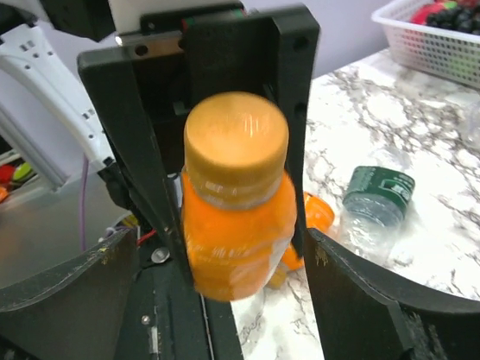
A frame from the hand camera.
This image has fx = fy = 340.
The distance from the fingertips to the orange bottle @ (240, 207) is 0.8 inches.
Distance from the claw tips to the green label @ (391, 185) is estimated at 12.8 inches.
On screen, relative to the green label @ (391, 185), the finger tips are lower.
